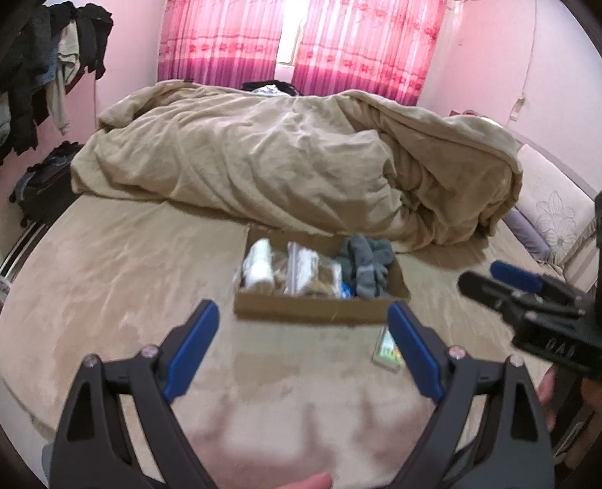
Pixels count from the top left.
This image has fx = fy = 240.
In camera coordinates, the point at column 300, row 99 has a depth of 0.608 m.
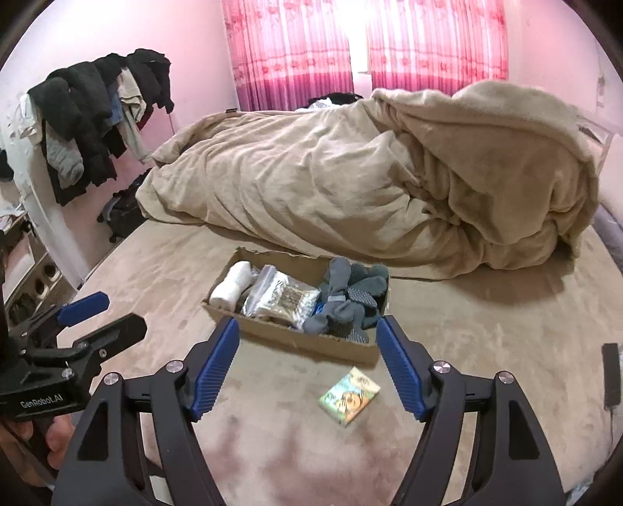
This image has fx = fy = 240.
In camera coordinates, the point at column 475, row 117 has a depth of 0.204 m.
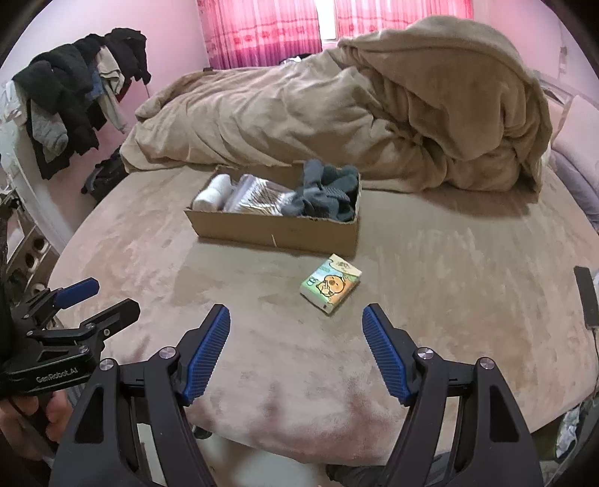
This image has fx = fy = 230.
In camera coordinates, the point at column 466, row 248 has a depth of 0.305 m.
